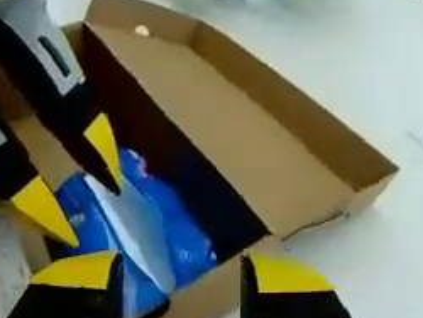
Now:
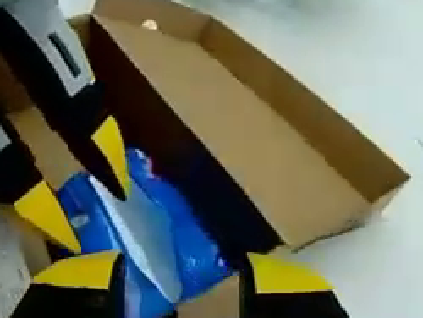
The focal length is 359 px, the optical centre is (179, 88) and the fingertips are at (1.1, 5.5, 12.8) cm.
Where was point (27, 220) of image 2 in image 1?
[26, 215]
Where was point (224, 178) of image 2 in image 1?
[213, 174]
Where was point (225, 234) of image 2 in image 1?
[218, 229]
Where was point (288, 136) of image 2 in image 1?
[277, 133]
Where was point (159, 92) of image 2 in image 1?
[149, 92]
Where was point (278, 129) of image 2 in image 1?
[268, 127]
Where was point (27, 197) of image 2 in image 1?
[25, 191]
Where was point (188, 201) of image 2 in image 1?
[180, 197]
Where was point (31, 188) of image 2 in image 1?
[27, 183]
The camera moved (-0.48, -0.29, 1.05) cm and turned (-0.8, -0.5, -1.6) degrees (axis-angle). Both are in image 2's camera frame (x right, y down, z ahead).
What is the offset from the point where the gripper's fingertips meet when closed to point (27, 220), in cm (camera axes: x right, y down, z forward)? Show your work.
In image 1: (26, 215)
Lens distortion: too large to triangulate
Estimated depth ≈ 15.1 cm
Right of the camera ≈ -7.2 cm
Down from the camera ≈ 6.3 cm
Offset = (right, down, depth) - fingertips = (-7.2, 6.3, 15.1) - (1.1, 5.5, 12.8) = (-8.3, 0.8, 2.3) cm
Between the fingers? no
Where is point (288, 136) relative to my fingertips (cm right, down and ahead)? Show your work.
In image 1: (277, 133)
Lens distortion: small
With the camera's turn undone = (277, 133) rotated by (0.8, 0.5, 1.6) degrees = (279, 131)
Shift in x = 279 - 288 = -9 px, too small to triangulate
Estimated depth ≈ 31.1 cm
Right of the camera ≈ 9.8 cm
Down from the camera ≈ 4.3 cm
Offset = (right, down, depth) - fingertips = (9.8, 4.3, 31.1) - (1.1, 5.5, 12.8) = (8.7, -1.2, 18.3) cm
Between the fingers? no
